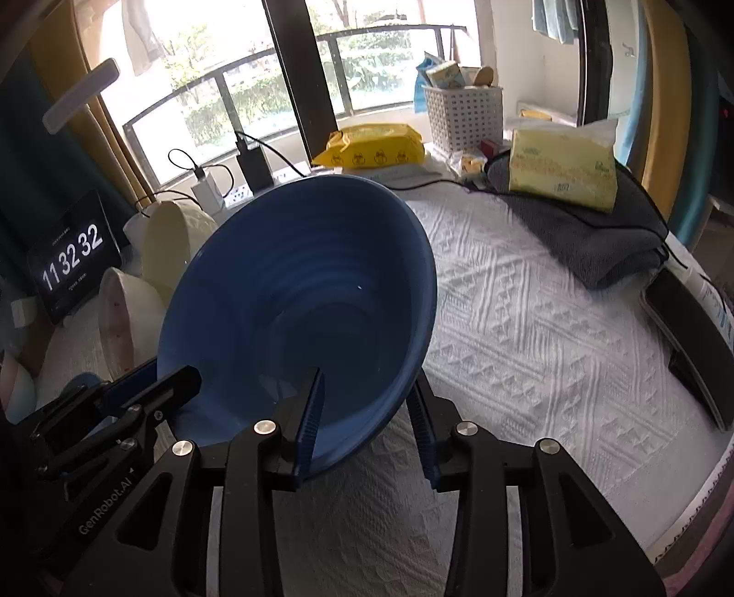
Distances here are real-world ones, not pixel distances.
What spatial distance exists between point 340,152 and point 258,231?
0.221 m

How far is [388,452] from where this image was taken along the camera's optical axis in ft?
0.500

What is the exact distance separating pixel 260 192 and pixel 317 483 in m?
0.375

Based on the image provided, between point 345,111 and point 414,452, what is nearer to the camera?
point 414,452

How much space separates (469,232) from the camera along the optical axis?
262 mm

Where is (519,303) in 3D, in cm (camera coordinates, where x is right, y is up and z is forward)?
(12.2, -0.3, 19.7)

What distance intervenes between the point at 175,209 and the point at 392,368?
241 mm

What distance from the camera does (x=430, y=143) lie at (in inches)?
16.63

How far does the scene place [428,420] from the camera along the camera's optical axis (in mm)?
82

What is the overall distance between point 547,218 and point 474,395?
186mm

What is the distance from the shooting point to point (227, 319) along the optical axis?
181 mm

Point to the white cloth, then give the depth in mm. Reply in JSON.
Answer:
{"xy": [528, 322], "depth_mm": 185}

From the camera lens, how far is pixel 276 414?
0.086 metres

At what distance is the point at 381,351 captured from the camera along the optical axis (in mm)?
165

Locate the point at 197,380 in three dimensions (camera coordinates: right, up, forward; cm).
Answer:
(-9.2, -4.5, 13.4)

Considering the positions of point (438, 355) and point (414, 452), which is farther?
point (438, 355)

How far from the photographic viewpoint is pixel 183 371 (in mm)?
126
